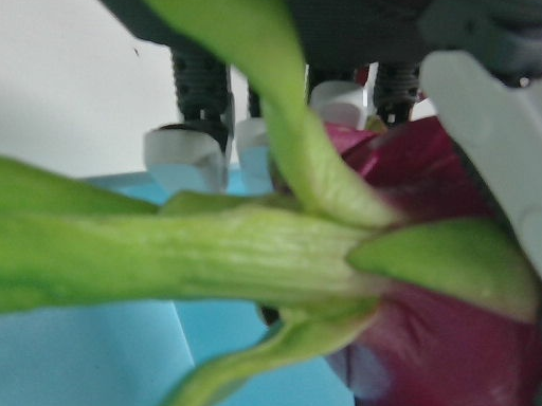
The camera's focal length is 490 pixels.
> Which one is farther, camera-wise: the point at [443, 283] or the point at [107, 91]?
point at [107, 91]
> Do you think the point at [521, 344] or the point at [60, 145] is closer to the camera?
point at [521, 344]
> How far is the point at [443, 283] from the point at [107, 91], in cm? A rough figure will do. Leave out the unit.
32
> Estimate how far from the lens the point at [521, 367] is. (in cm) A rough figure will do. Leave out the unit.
10
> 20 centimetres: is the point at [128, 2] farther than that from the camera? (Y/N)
N.
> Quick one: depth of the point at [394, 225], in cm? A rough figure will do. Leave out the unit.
10
